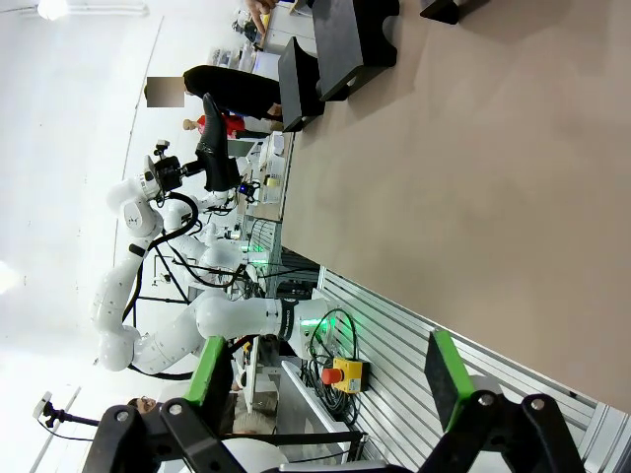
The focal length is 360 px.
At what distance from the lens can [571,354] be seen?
215mm

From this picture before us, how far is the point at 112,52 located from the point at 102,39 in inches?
12.77

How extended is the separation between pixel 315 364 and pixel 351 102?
704 mm

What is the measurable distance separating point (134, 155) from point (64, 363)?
10.008 ft

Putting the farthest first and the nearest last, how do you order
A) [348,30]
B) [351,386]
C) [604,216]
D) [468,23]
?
[351,386], [348,30], [468,23], [604,216]

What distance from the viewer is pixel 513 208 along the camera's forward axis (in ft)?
0.976

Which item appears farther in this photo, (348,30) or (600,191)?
(348,30)

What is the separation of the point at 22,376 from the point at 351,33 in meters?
4.821

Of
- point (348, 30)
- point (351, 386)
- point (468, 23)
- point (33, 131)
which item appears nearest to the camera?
point (468, 23)

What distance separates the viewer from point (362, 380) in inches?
31.70

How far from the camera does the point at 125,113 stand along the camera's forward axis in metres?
4.439

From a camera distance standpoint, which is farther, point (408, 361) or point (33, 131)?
point (33, 131)

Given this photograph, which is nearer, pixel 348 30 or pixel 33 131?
pixel 348 30

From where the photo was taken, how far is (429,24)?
452 mm

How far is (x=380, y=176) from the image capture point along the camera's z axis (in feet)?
1.889

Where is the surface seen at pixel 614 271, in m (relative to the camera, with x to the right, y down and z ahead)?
(0.212, 0.020, 0.189)

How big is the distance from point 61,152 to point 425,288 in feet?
17.509

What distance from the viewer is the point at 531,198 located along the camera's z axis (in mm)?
276

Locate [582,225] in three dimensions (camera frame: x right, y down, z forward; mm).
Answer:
(206, -14, 222)

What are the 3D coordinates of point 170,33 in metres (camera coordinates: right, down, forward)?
(-2.322, -3.344, 4.647)

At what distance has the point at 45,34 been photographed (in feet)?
12.039

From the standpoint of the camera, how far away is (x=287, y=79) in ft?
3.216

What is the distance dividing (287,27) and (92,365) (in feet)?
16.365
